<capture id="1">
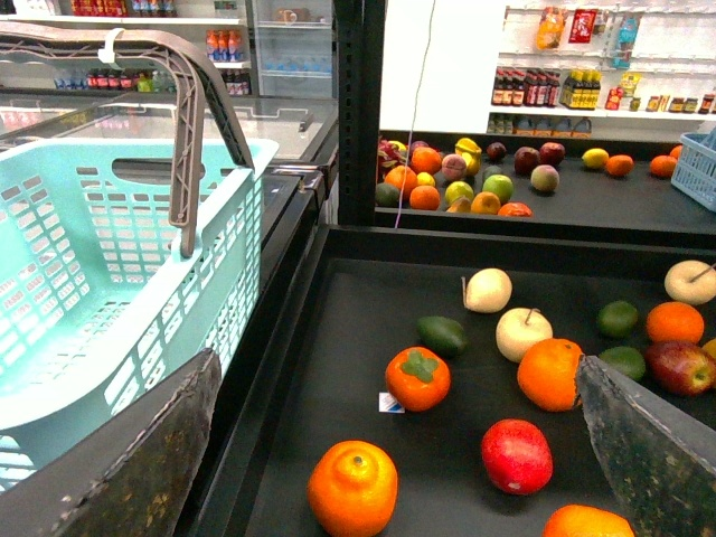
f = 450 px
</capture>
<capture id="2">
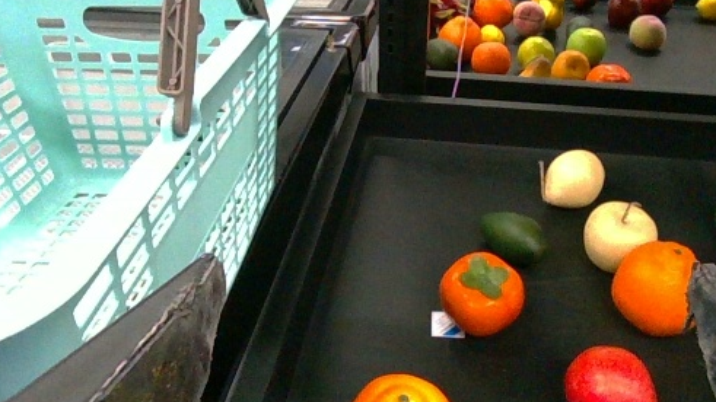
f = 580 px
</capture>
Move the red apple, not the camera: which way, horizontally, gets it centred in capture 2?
left

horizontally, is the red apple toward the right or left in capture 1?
right

